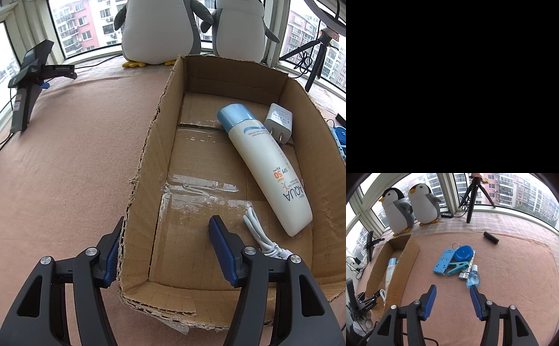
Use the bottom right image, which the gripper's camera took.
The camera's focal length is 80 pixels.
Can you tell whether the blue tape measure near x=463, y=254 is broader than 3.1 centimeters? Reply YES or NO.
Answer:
YES
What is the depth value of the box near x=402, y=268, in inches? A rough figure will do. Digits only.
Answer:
7
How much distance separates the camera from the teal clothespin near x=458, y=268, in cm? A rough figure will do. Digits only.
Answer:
18
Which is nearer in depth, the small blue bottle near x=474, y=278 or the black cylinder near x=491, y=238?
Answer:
small blue bottle
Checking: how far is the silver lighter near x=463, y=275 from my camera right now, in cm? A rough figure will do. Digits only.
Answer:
18
